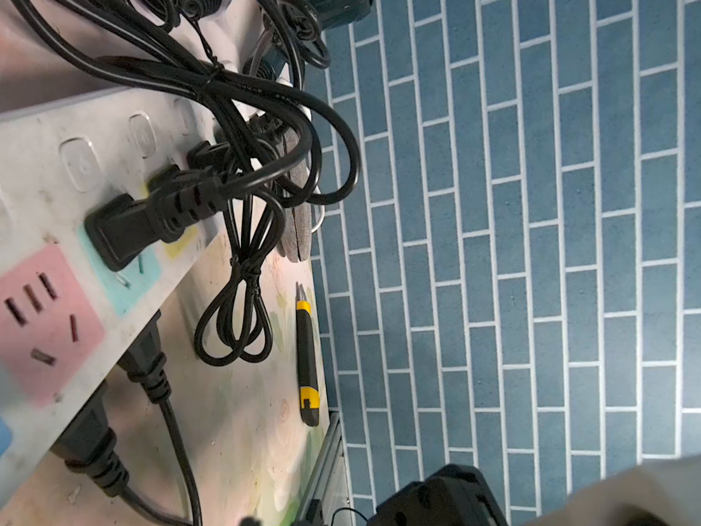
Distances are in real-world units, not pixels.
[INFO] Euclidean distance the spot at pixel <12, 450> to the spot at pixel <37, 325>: 3.0 centimetres
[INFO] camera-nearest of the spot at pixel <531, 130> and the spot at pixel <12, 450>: The spot at pixel <12, 450>
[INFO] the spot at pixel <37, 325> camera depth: 8.9 centimetres
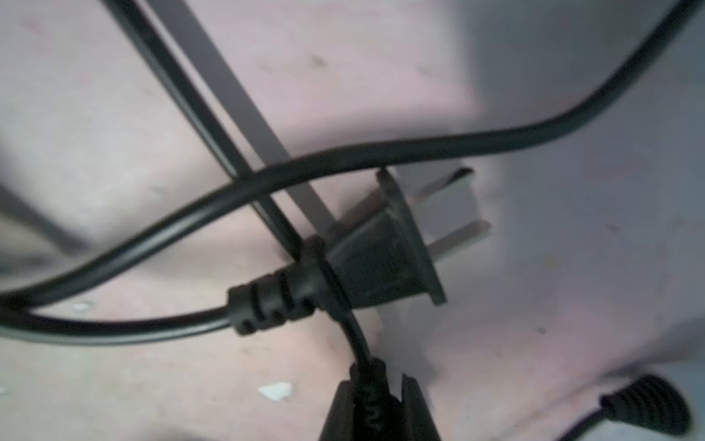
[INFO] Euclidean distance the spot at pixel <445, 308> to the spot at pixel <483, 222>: 3.3 centimetres
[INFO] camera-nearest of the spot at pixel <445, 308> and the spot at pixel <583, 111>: The spot at pixel <583, 111>
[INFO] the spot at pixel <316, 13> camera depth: 5.9 centimetres
